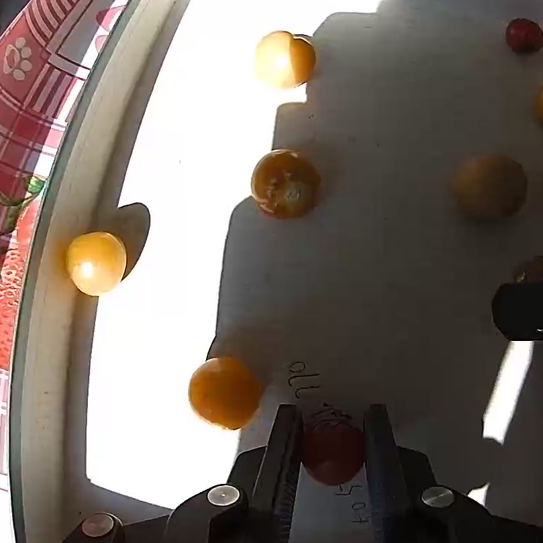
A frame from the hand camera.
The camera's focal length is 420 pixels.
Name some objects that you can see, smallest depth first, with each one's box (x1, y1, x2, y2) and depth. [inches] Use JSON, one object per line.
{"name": "orange cherry tomato", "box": [188, 356, 263, 430], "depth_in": 4.5}
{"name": "orange cherry tomato", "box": [65, 232, 127, 296], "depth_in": 4.6}
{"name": "orange cherry tomato", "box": [251, 149, 321, 219], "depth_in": 4.9}
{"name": "orange cherry tomato", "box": [254, 31, 316, 89], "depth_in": 5.3}

